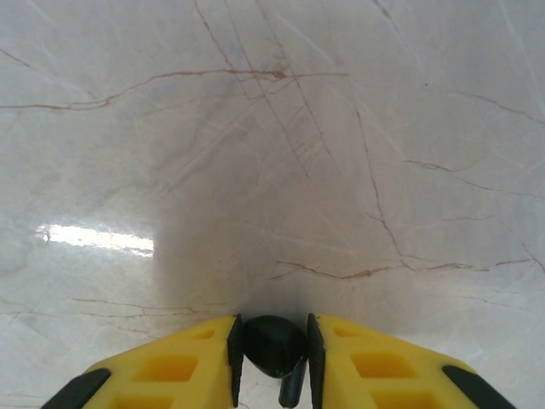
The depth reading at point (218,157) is 7.5 centimeters.
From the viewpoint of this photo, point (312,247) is 8.4 centimeters away.
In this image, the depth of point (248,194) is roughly 7.8 centimeters.
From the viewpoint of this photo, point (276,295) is 8.9 centimeters away.
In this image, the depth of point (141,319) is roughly 8.9 centimeters.
